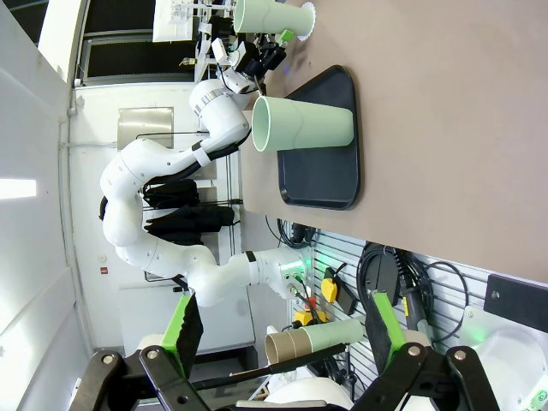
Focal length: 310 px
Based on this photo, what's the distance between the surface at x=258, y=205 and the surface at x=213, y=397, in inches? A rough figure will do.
approx. 127 inches
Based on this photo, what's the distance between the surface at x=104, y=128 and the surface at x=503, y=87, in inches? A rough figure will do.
approx. 170 inches
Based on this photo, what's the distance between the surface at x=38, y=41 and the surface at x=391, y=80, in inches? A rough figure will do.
approx. 190 inches
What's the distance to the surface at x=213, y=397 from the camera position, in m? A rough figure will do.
approx. 3.24 meters
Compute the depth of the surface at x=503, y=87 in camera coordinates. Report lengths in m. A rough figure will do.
approx. 0.24 meters
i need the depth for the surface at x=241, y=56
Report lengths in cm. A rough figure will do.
approx. 64 centimeters
